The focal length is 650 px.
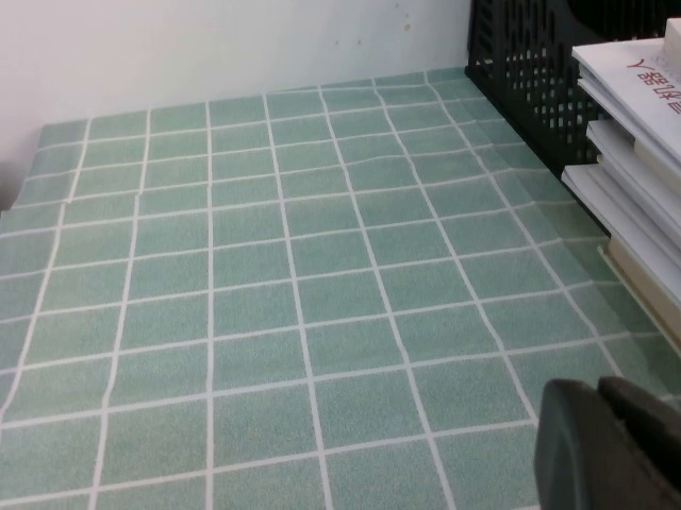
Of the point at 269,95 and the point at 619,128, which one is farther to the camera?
the point at 269,95

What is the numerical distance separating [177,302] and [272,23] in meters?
0.280

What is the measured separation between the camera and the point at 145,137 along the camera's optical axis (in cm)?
52.4

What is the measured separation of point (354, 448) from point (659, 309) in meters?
0.173

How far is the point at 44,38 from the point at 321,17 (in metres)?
0.221

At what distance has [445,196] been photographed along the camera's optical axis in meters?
0.440

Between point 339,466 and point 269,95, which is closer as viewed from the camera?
point 339,466

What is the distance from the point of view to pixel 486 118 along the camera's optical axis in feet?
1.704

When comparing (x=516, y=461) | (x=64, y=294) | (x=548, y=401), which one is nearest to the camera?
(x=548, y=401)

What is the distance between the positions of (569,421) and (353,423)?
0.702 ft

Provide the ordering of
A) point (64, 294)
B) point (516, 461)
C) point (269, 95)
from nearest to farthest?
point (516, 461)
point (64, 294)
point (269, 95)

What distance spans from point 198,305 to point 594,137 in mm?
229

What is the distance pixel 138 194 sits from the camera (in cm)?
46.1

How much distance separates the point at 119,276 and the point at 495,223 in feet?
0.774

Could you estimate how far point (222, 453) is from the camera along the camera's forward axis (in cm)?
29.4

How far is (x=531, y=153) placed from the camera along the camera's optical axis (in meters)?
0.475

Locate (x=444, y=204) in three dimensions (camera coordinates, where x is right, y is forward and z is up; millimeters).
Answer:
(68, 433, 38)

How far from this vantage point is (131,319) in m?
0.364

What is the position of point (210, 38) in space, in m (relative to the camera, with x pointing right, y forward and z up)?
(-0.109, 0.538, 0.184)

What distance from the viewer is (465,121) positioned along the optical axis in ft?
1.701

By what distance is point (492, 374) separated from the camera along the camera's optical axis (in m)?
0.321

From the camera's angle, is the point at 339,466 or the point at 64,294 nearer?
the point at 339,466

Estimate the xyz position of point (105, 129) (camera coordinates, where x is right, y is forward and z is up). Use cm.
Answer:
(-19.5, 53.9, 10.9)
